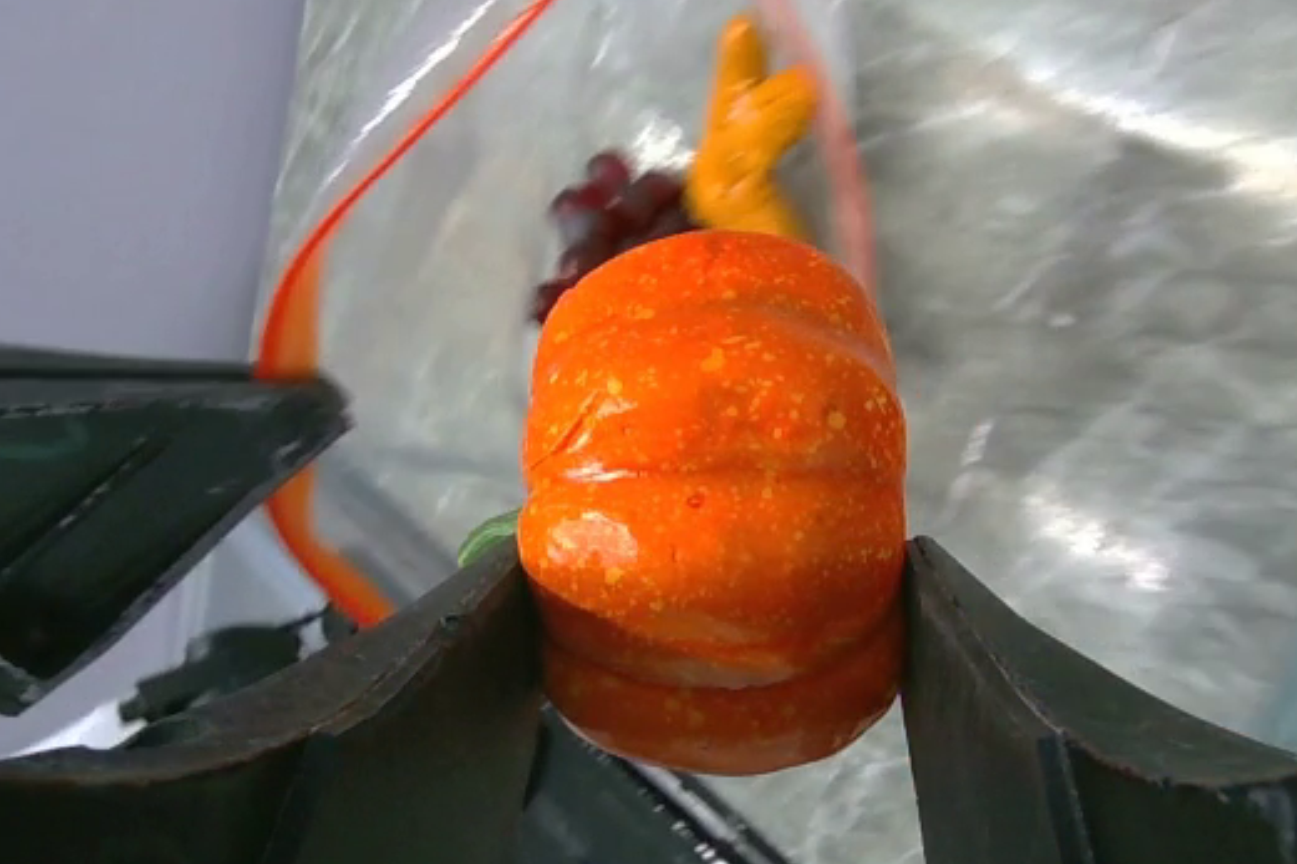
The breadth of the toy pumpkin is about 0.050 m.
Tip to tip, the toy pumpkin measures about 0.072 m.
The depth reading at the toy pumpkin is 0.117 m.
